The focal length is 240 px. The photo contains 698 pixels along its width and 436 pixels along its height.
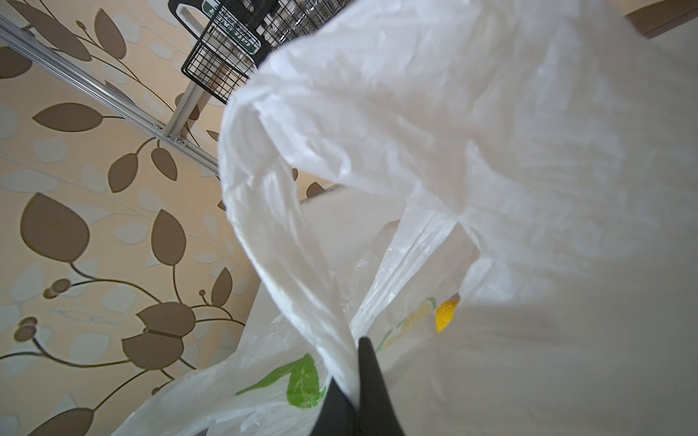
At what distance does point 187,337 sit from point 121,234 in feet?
1.017

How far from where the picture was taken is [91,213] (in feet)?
1.961

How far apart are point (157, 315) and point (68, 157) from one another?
418 mm

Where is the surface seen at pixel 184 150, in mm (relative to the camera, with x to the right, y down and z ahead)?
(-537, -182, 761)

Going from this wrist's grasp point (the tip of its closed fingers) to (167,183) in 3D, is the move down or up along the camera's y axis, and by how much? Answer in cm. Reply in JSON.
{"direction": "up", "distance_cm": 13.1}

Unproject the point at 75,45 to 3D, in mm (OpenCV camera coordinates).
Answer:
(-646, -359, 562)

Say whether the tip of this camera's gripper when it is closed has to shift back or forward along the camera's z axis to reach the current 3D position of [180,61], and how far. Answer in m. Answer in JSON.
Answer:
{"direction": "forward", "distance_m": 0.450}

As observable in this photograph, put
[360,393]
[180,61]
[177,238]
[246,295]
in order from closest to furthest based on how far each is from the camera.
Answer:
1. [360,393]
2. [180,61]
3. [177,238]
4. [246,295]

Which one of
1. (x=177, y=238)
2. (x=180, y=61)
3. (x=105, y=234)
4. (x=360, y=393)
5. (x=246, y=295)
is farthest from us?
(x=246, y=295)

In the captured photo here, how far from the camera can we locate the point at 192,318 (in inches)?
27.65

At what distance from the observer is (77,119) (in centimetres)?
61.4

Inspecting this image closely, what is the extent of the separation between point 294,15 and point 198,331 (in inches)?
30.81

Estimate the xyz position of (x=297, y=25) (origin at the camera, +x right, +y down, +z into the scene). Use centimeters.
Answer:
(-7.2, -21.3, 29.8)

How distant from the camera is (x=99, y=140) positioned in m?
0.636

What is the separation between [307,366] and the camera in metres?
0.210

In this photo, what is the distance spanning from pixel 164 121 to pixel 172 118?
0.235ft

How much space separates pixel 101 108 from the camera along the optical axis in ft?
2.139

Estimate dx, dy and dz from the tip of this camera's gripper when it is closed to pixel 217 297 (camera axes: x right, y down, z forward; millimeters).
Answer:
(-432, 198, 669)

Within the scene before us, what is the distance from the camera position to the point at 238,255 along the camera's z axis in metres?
0.837

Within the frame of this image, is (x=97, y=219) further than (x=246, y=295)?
No

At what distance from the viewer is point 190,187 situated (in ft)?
2.523

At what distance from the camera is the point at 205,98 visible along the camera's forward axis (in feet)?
2.007

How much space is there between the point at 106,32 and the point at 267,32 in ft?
1.605

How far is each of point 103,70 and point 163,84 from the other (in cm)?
15.4

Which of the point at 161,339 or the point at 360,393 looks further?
the point at 161,339

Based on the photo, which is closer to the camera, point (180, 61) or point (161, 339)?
point (180, 61)

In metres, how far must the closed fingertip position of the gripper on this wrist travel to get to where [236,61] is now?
0.412
